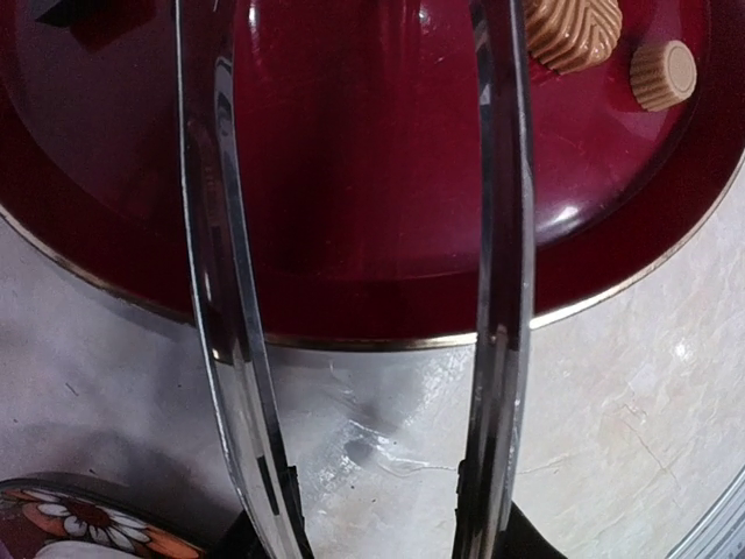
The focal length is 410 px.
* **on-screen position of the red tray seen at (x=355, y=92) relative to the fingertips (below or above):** above
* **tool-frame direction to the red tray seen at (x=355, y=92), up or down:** up
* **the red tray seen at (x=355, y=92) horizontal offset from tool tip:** left by 0.005 m
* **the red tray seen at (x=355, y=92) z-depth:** 0.097 m
